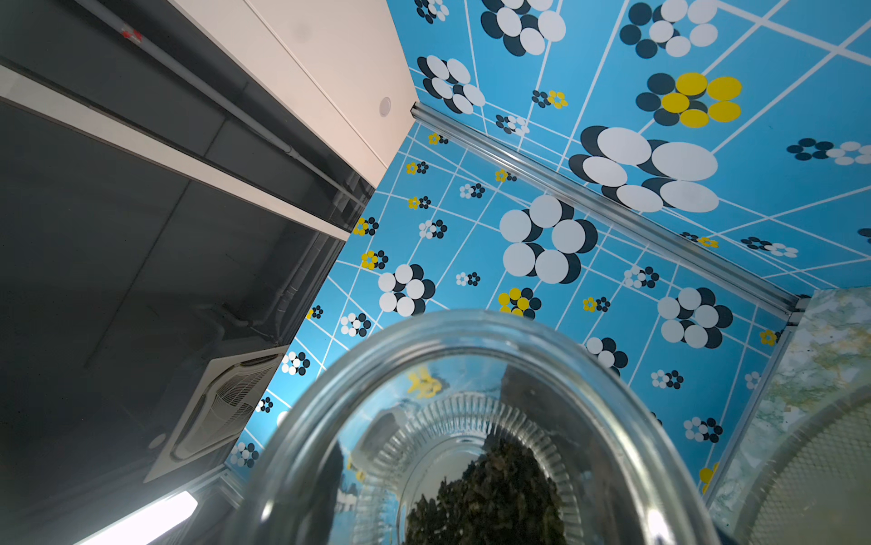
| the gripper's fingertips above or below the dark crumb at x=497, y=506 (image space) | above |
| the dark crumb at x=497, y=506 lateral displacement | right: 13 millimeters |
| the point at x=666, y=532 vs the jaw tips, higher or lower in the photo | lower |
